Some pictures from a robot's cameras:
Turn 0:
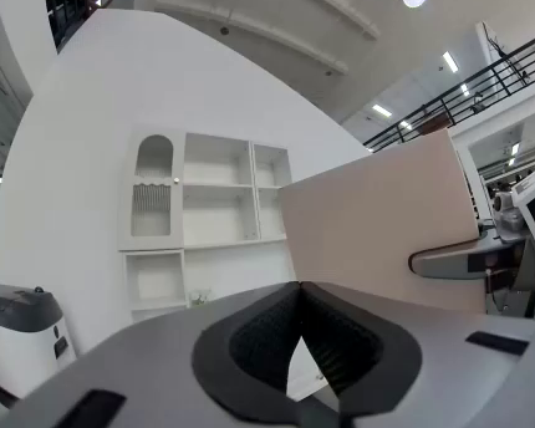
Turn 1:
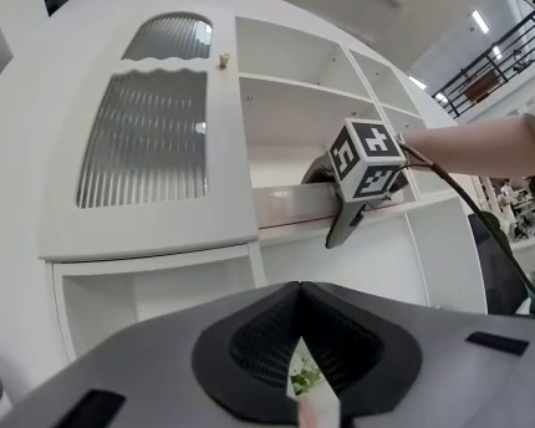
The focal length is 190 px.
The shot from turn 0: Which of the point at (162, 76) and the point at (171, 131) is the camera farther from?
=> The point at (162, 76)
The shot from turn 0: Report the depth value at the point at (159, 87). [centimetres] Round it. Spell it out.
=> One hundred fourteen centimetres
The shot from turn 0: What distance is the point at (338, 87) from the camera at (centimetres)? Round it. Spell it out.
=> Four hundred twelve centimetres
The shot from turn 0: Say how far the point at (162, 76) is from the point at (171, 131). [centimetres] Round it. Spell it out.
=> Seventy-two centimetres
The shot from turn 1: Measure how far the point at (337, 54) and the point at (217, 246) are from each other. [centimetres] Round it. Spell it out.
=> Seventy-two centimetres
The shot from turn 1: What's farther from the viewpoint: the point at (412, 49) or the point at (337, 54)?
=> The point at (412, 49)
